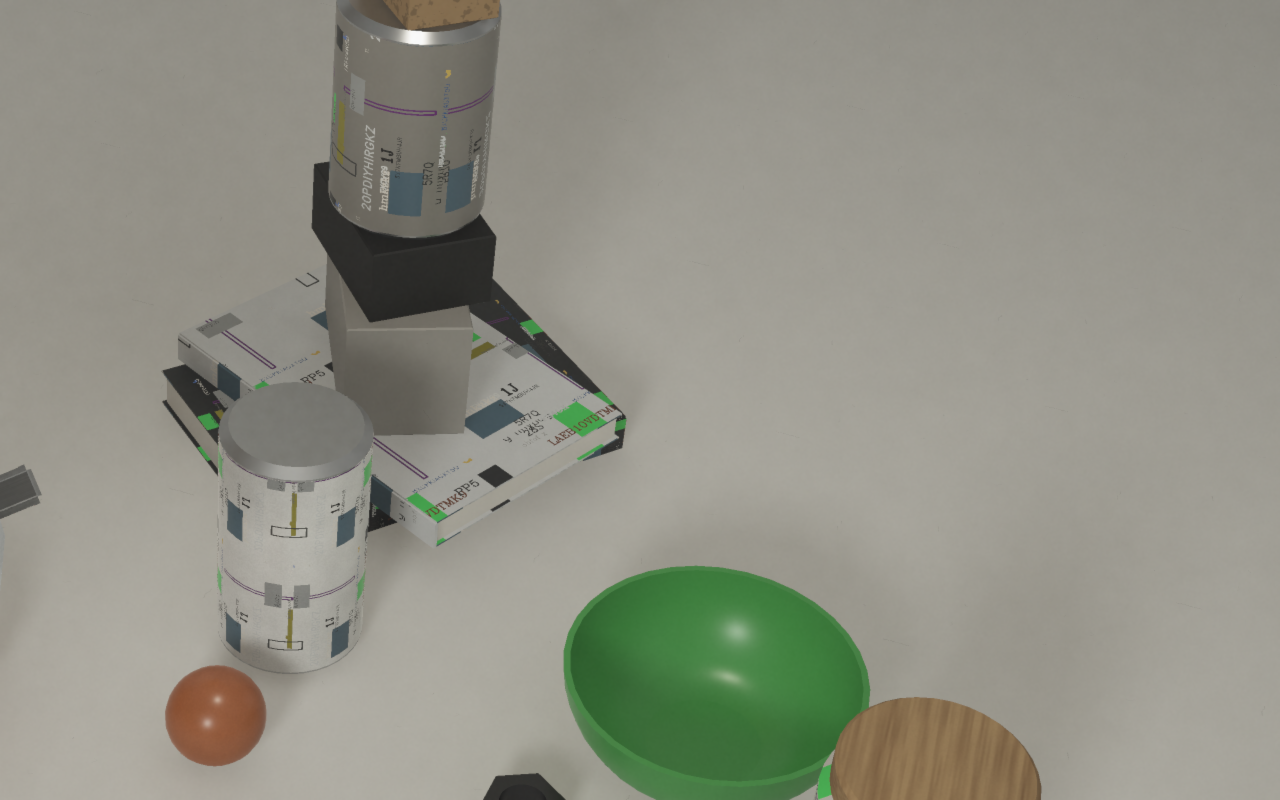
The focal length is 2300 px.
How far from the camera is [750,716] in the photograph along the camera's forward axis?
41.17 inches

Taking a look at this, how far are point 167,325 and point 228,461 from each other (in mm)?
277

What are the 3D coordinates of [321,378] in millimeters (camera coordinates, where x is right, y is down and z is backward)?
(-159, -11, -1150)

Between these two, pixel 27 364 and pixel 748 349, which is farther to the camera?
pixel 748 349

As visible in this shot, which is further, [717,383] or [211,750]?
[717,383]

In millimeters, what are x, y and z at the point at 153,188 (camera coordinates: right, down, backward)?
(-281, -122, -1331)

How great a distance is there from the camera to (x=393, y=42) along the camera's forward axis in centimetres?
100.4

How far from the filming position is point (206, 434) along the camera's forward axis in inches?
44.97

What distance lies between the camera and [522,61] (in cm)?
149.6

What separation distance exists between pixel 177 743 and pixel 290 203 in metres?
0.45

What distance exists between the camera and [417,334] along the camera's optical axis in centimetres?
108.5

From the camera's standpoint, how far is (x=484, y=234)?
1083mm

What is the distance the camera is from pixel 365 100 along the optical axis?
1.03 m

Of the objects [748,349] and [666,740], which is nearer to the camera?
[666,740]

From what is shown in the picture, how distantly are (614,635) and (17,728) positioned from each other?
0.867 ft

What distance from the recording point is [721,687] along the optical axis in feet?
3.47

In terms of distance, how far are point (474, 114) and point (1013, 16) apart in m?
0.69
